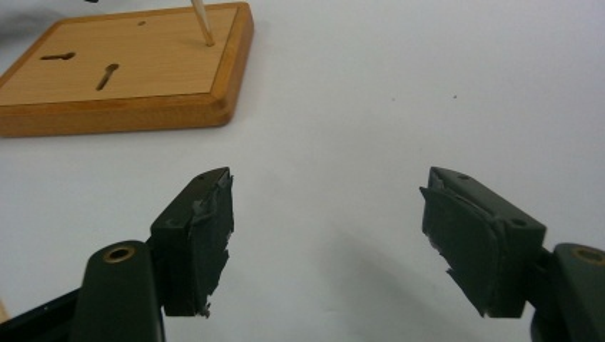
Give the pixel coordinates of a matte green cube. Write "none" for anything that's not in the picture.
none
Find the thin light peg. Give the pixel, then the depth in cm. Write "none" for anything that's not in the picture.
(201, 23), 20.6 cm
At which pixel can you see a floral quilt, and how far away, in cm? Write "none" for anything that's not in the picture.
none
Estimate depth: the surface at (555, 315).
6.1 cm.
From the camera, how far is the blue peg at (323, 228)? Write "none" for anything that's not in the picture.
none
